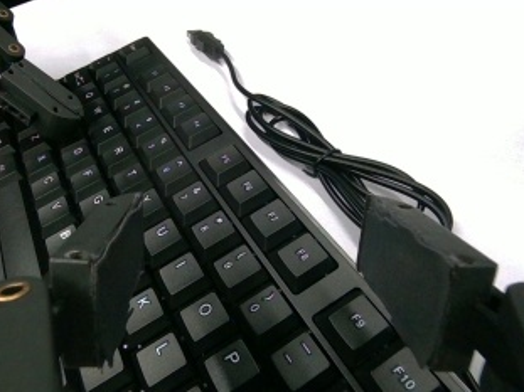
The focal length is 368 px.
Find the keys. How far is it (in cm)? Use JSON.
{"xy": [196, 209], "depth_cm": 15.3}
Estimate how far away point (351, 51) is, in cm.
23.3
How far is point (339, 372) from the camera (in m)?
0.110
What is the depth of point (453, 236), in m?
0.073
